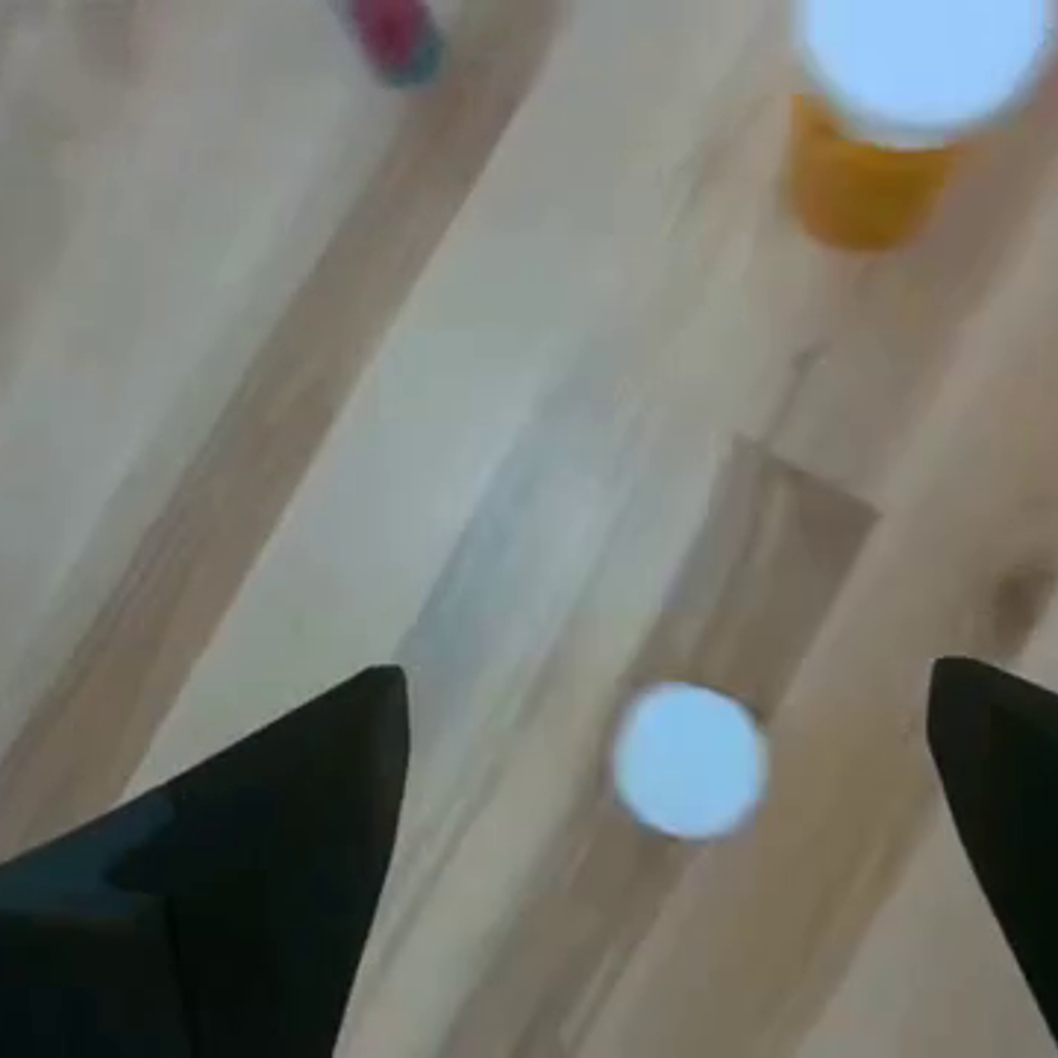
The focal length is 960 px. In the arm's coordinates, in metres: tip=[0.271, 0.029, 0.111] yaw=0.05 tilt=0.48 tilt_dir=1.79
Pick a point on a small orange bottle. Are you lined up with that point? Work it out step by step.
Small orange bottle: at (689, 756)
Spot straight below the gripper: (664, 687)
Error right in the image: about 0.003 m
Error up in the image: about -0.012 m
Image right, in the arm's axes = (cos(yaw), sin(yaw)) = (cos(0.05), sin(0.05)) = (0.999, 0.050)
Image up, in the arm's axes = (-sin(yaw), cos(yaw)) = (-0.050, 0.999)
Move = error right * image right + error up * image up = 0.003 * (0.999, 0.050) + (-0.012) * (-0.050, 0.999) = (0.004, -0.012) m
Target = tip + move = (0.271, 0.029) + (0.004, -0.012) = (0.275, 0.017) m
Length of the move = sqrt(0.004^2 + (-0.012)^2) = 0.013 m
Lined up (within 0.02 m)? 0.013 < 0.02, so yes
